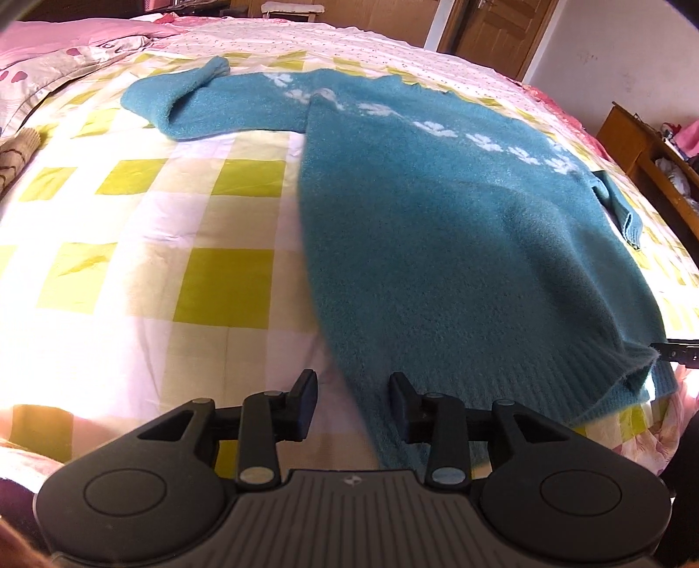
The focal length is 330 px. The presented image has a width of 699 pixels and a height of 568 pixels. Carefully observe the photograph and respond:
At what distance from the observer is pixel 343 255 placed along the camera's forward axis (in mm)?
201

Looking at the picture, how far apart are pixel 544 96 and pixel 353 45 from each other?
95.5 centimetres

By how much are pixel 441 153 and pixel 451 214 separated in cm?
10.4

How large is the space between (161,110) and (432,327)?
0.30 meters

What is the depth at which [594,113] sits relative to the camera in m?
1.61

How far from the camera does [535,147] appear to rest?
411mm

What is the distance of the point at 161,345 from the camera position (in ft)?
0.50

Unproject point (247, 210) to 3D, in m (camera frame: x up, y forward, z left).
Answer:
(0.068, 0.220, 0.076)

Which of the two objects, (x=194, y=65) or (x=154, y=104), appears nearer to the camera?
(x=154, y=104)

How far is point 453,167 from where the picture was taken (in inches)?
11.45

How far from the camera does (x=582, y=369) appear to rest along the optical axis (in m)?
0.17

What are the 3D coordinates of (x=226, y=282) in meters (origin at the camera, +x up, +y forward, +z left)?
(0.013, 0.184, 0.075)

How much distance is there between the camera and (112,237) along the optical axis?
0.590 feet

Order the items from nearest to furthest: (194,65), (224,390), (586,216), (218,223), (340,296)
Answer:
(224,390)
(340,296)
(218,223)
(586,216)
(194,65)

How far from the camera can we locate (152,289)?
168mm

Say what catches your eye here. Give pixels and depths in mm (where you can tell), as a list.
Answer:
- wooden cabinet (633, 135)
- teal knitted sweater (459, 227): 236 mm
- wooden door (493, 26)

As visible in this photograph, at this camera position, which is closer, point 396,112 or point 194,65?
point 396,112

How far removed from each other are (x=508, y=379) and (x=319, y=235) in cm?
14.6
